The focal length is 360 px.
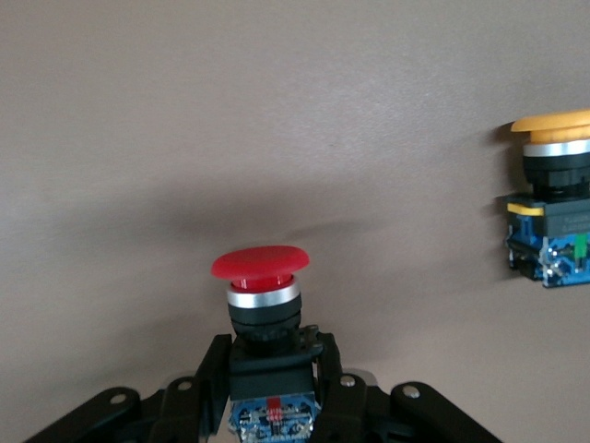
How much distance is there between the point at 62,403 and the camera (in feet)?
0.640

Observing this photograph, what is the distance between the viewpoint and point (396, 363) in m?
0.193

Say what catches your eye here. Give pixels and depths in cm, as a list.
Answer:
- yellow-capped pushbutton (551, 198): 15.6 cm

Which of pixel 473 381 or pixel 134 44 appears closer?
pixel 134 44

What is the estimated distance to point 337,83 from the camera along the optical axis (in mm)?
170

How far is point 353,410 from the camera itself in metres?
0.098

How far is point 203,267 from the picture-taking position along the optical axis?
0.184 meters

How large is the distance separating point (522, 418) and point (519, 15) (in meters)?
0.211

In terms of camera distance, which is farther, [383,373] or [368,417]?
[383,373]

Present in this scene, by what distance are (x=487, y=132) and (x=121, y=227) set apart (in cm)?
18.8

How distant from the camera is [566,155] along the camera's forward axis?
0.150 metres

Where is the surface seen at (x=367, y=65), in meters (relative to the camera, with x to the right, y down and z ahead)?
(0.033, -0.074, 0.168)

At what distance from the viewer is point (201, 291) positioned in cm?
18.6

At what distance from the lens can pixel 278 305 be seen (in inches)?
5.31

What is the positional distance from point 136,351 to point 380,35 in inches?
7.96

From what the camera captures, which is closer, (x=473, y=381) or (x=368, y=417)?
(x=368, y=417)

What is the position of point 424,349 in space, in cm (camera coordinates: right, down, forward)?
(6.9, 6.8, 19.2)

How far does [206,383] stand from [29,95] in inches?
6.26
